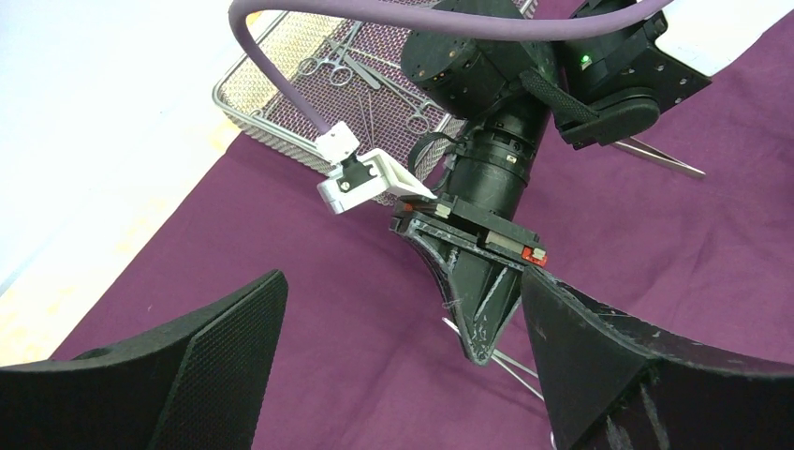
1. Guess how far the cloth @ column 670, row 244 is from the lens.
382 mm.
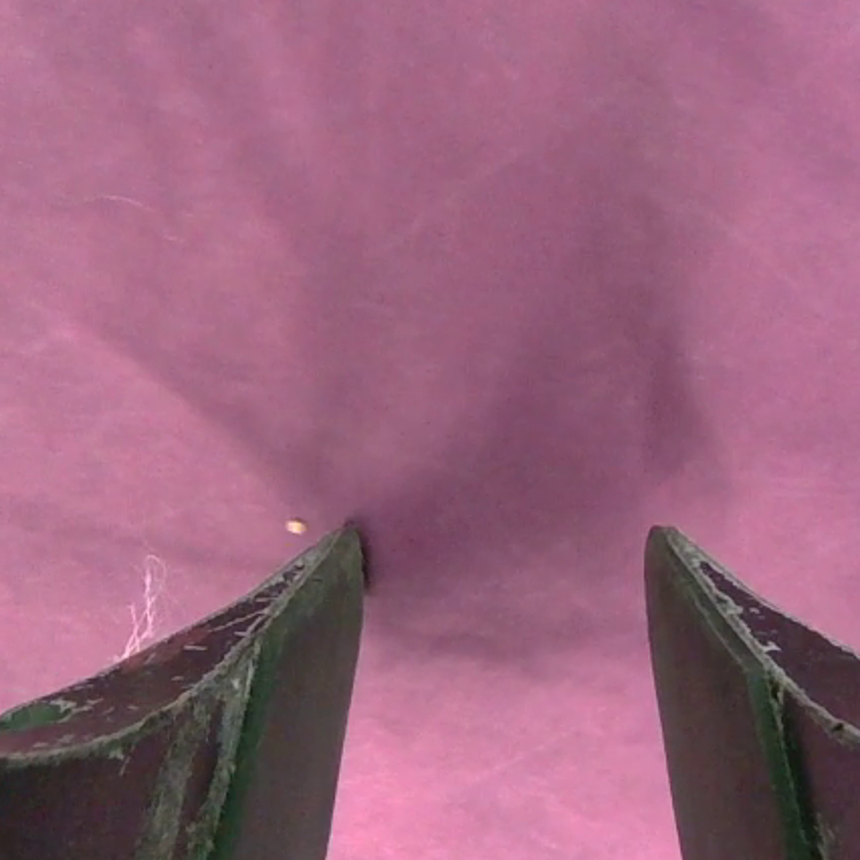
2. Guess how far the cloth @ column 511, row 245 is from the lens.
140 mm.
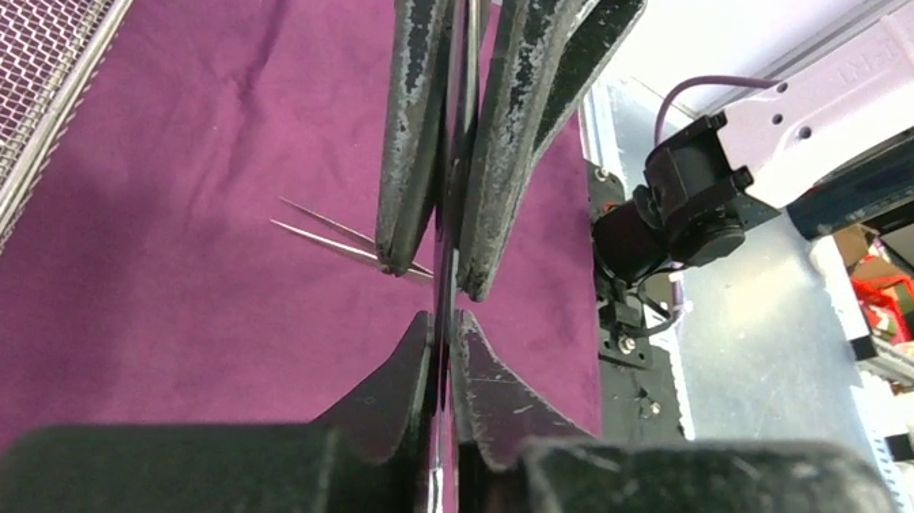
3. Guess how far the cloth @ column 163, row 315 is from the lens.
279 mm.
